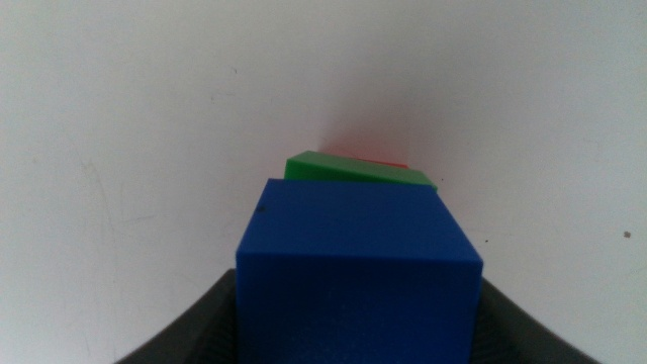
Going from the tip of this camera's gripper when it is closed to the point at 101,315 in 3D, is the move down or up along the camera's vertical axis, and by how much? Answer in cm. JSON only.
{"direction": "down", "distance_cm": 4.6}

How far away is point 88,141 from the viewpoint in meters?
0.250

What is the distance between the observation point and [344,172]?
0.167 meters

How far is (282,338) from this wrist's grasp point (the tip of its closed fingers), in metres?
0.023

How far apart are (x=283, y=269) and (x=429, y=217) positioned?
4.6 cm

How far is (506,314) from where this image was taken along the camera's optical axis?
0.092m

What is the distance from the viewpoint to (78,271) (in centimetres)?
26.1

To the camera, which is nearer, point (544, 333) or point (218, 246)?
point (544, 333)

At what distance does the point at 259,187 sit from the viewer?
0.250 m

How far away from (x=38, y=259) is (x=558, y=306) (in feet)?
0.954

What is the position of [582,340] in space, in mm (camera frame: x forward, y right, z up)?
(249, 140, -86)

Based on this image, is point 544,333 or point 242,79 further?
point 242,79

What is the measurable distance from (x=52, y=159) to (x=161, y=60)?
3.24 inches

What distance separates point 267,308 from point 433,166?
0.164 m

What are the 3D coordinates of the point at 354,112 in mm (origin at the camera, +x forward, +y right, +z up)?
(242, 16, 36)

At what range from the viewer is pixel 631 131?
234 millimetres

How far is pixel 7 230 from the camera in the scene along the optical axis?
0.260m

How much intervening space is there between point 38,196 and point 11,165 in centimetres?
2.2

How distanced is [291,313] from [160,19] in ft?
0.638

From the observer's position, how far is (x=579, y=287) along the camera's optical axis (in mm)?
247

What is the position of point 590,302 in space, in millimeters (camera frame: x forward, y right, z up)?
(247, 143, -65)

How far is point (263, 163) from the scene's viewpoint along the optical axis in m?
0.248

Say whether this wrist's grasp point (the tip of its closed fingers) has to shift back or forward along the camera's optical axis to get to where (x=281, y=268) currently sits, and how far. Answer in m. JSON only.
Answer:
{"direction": "back", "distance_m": 0.020}

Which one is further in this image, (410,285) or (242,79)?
(242,79)

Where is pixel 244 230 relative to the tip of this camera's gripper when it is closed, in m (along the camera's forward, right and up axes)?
(0.134, -0.051, 0.004)
